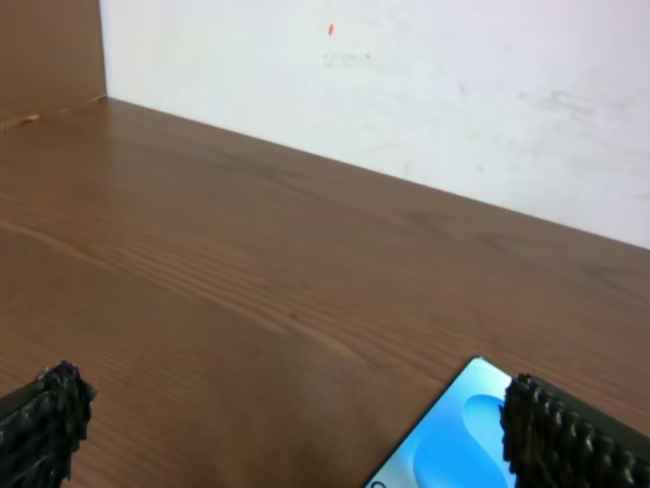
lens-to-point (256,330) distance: 33.4 cm
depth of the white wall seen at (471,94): 54.5 cm
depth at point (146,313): 32.5 cm
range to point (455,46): 52.6 cm
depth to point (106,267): 36.0 cm
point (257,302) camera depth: 35.8 cm
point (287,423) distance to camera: 27.3 cm
